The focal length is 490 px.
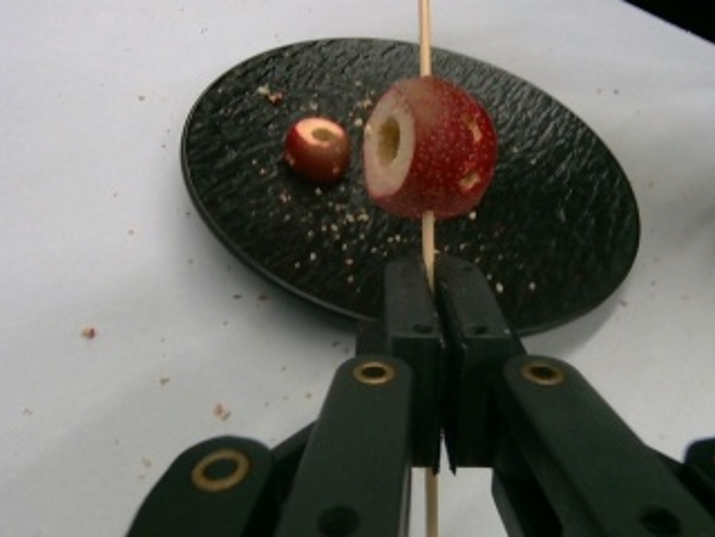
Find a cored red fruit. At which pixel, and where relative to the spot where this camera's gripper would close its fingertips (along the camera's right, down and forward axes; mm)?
[430,144], offset (-3, -28, -34)

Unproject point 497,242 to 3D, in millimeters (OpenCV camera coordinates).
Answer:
(61, -11, 209)

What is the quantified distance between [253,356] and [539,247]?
12.7 cm

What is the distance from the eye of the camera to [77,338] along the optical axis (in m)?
0.166

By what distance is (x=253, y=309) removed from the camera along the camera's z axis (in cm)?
18.2

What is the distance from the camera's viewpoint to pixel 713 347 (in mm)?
200

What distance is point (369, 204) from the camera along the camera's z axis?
0.703ft

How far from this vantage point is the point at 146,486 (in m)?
0.140

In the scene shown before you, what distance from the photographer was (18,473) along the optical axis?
0.138 meters

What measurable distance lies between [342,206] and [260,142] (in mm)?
52

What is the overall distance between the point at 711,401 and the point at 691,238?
0.101 metres

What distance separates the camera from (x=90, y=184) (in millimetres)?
212

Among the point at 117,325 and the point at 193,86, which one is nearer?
the point at 117,325

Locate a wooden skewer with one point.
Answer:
(423,34)

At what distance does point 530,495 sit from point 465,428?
14 millimetres

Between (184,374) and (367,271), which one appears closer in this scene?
(184,374)

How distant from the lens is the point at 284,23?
1.096 ft

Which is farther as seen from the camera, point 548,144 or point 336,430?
point 548,144

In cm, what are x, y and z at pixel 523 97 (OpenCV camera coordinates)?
(9.7, -9.9, 27.7)
